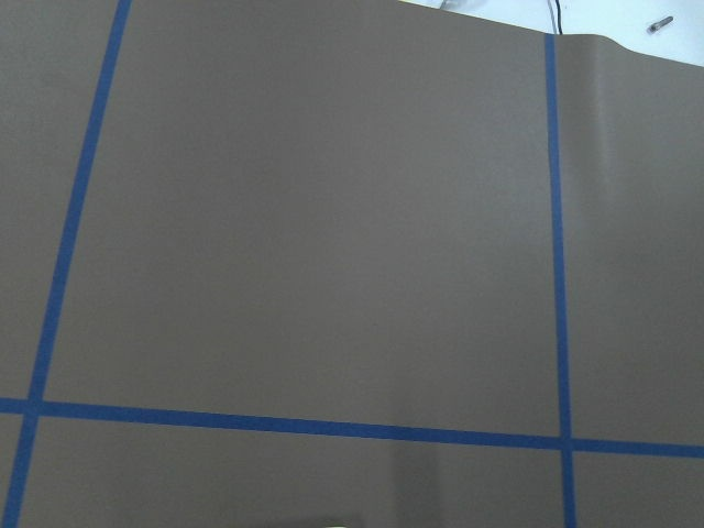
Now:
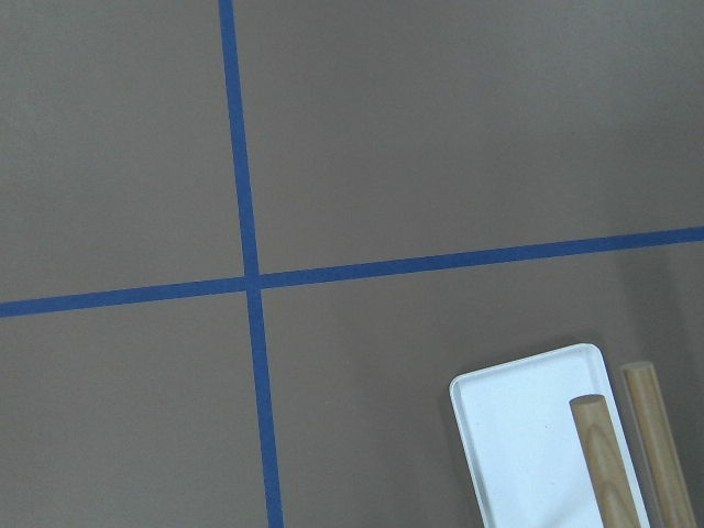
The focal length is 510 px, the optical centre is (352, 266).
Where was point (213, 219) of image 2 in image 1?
[14, 337]
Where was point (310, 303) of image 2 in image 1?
[85, 439]
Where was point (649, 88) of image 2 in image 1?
[448, 298]
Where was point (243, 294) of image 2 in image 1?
[19, 417]
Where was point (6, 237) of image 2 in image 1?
out of view
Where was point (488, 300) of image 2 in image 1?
[262, 468]
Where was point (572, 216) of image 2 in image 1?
[358, 399]
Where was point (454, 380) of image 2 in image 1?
out of view
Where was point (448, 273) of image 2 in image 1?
[230, 433]
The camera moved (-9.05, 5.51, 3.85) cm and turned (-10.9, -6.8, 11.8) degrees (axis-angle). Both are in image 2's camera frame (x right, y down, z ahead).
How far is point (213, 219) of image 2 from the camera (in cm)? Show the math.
Match in image 1: (14, 337)
Lens distortion: small
Corrected for the turn = (14, 337) rotated by (10.9, 6.8, -11.8) degrees = (110, 295)
Parallax in x = 110 - 213 = -103 px
Pixels from centre = 110 - 352 = -242 px
Depth = (focal length · move right - pixels from centre · move ahead) / parallax = (510 · (-9.05) - (-242) · 3.85) / (-103) = (-4615.5 - (-931.7)) / (-103) = -3683.8 / (-103) = 35.8 cm
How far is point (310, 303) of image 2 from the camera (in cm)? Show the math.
Match in image 1: (85, 439)
Lens distortion: small
Corrected for the turn = (85, 439) rotated by (10.9, 6.8, -11.8) degrees = (196, 371)
Parallax in x = 196 - 310 = -114 px
Pixels from centre = 196 - 352 = -156 px
Depth = (focal length · move right - pixels from centre · move ahead) / parallax = (510 · (-9.05) - (-156) · 3.85) / (-114) = (-4615.5 - (-600.6)) / (-114) = -4014.9 / (-114) = 35.2 cm
